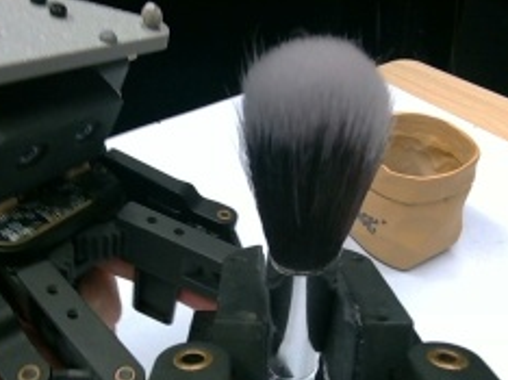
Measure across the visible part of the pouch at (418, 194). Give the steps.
Actual size ≈ 9.6 cm
Endpoints: (393, 265), (445, 122)
Size in pixels = √((445 − 393)² + (265 − 122)²) = 152 px
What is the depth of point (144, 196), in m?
0.18
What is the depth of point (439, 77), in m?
0.54
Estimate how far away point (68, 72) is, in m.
0.14
